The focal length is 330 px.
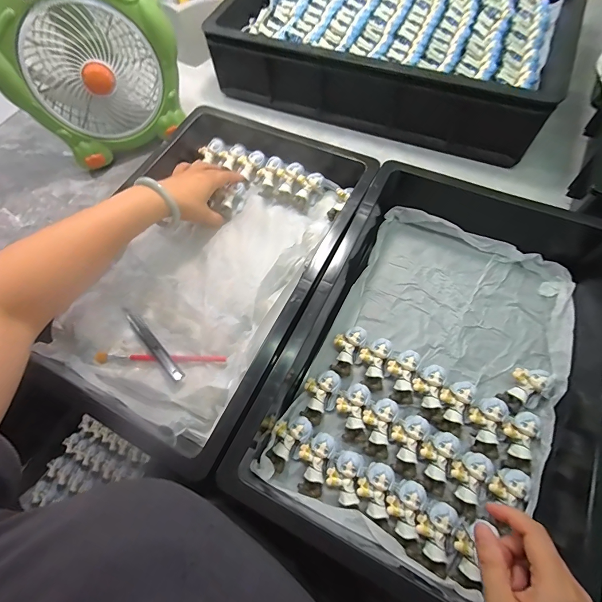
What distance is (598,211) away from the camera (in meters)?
0.447

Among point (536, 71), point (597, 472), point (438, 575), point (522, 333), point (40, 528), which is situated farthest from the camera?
point (536, 71)

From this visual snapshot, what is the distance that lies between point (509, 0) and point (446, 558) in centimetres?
87.4

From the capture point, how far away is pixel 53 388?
897mm

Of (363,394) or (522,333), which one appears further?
(522,333)

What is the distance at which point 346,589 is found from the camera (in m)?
0.444

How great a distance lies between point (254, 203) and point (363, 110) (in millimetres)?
269

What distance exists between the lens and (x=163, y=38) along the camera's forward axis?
50.6 cm

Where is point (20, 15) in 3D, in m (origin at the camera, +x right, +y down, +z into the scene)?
(-0.356, -0.363, 0.424)

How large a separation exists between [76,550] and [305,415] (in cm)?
24.0

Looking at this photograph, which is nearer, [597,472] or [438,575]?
[597,472]

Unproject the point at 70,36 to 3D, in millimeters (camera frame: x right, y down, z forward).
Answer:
(-338, -387, 489)

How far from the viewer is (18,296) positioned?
307mm

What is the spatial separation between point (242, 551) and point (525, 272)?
47.4cm

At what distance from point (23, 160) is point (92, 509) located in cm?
69.2

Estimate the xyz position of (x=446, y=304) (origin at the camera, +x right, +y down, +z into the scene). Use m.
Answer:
(0.198, 0.005, 0.454)

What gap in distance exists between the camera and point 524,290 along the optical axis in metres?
0.454

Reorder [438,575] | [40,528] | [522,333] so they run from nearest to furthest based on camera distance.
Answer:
[40,528]
[438,575]
[522,333]

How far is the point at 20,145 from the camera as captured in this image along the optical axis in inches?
25.68

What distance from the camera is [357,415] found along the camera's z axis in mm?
381

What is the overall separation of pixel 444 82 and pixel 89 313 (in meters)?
0.595

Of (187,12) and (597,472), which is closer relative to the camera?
(597,472)

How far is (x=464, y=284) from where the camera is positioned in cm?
46.3
